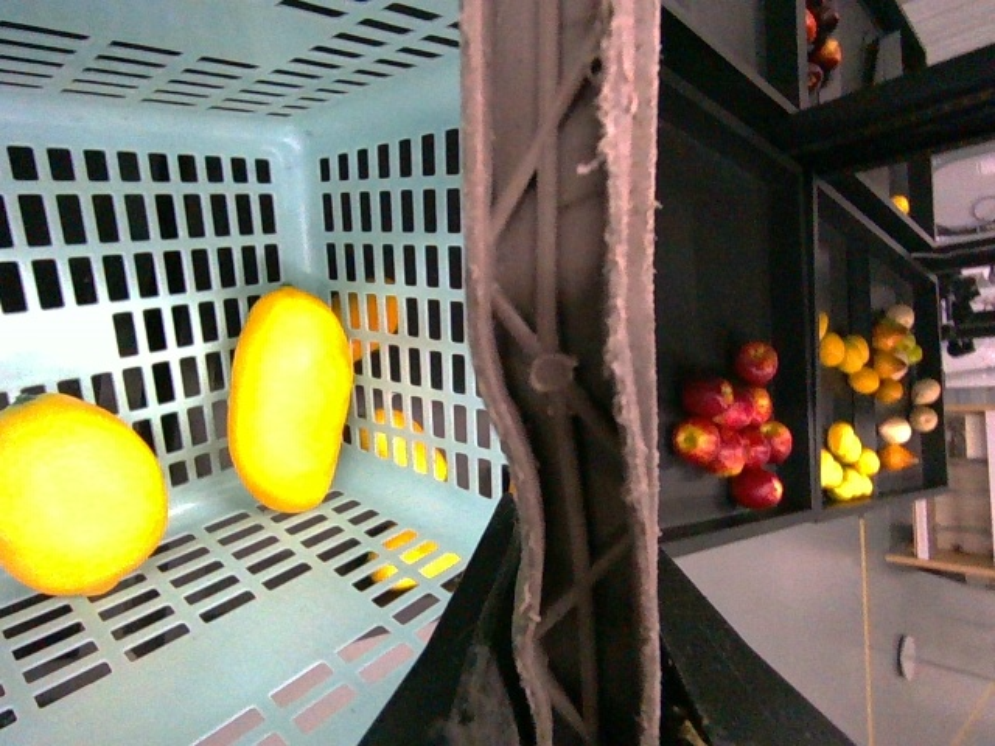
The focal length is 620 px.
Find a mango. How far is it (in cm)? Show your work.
Position in the image: (289, 397)
Edge pixels: (267, 505), (309, 294)
Span in the image = √((309 − 267)² + (505 − 294)²) = 215 px
Real span ≈ 10.8 cm
Distance from the camera = focal length × real span ÷ span in the image = 620 × 10.8 ÷ 215 = 31.1 cm
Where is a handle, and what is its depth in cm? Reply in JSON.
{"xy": [551, 358], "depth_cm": 6.9}
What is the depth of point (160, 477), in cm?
26.8
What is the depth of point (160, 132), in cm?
28.1
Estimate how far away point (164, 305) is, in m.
0.291
